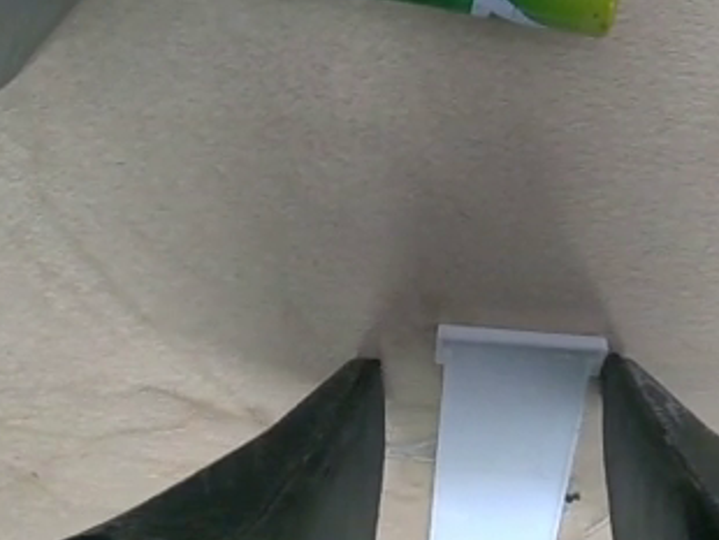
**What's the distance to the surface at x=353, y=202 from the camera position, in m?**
0.13 m from the camera.

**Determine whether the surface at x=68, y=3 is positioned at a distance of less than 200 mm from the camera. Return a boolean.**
true

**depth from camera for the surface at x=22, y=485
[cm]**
It's about 18 cm away.

